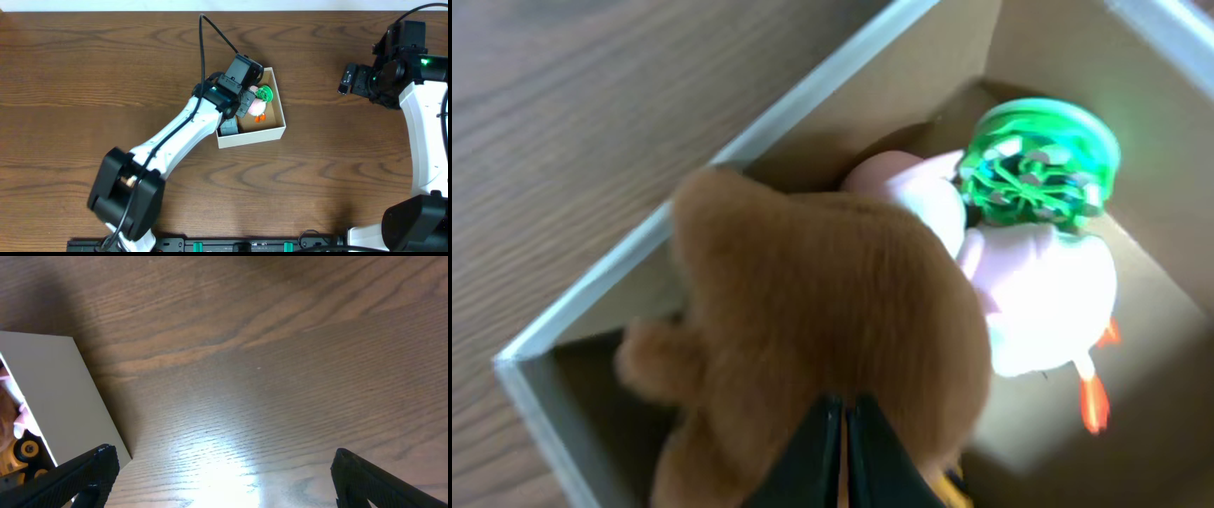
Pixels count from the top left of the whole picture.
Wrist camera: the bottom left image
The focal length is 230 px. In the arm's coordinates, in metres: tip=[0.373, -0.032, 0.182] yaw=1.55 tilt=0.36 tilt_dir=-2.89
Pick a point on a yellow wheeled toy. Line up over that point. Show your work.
Yellow wheeled toy: at (27, 448)
Where the gripper would land: (237, 395)
Offset right in the picture: about -0.251 m
Offset up in the picture: about -0.064 m
Picture right, in the arm's axes = (cos(yaw), sin(yaw)) = (cos(1.55), sin(1.55)) = (0.021, 1.000)
Picture up, in the arm's axes = (-sin(yaw), cos(yaw)) = (-1.000, 0.021)
Move = offset right * picture right + offset up * picture up = -0.251 * (0.021, 1.000) + (-0.064) * (-1.000, 0.021) = (0.059, -0.252) m
New position = tip + move = (0.373, -0.032) + (0.059, -0.252) = (0.432, -0.284) m
Length of the move = sqrt(0.059^2 + (-0.252)^2) = 0.259 m
Lined up before the move (within 0.02 m)? 0.259 >= 0.02, so no
